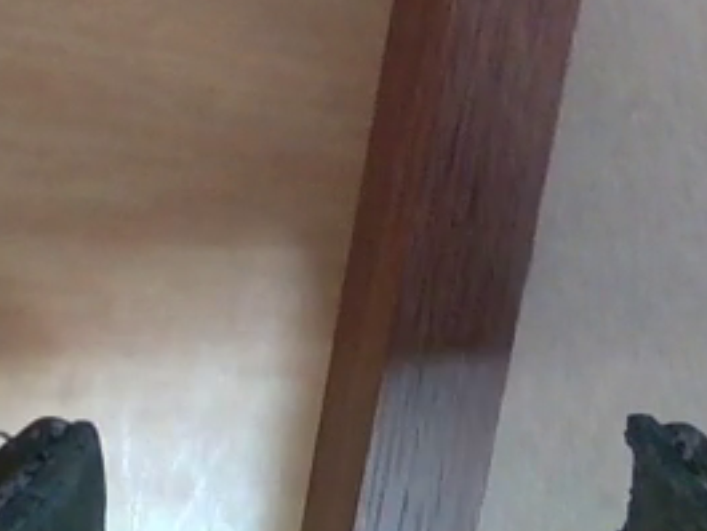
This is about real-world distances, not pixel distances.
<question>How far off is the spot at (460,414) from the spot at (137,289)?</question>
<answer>Roughly 3.8 centimetres.</answer>
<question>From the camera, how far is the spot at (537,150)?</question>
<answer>Roughly 11.2 centimetres.</answer>
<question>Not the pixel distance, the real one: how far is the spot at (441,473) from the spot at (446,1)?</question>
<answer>Roughly 5.2 centimetres.</answer>
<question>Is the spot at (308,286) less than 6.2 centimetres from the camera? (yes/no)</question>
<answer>No.</answer>
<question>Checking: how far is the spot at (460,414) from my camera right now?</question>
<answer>Roughly 11.9 centimetres.</answer>
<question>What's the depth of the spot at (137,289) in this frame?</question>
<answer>Roughly 11.7 centimetres.</answer>
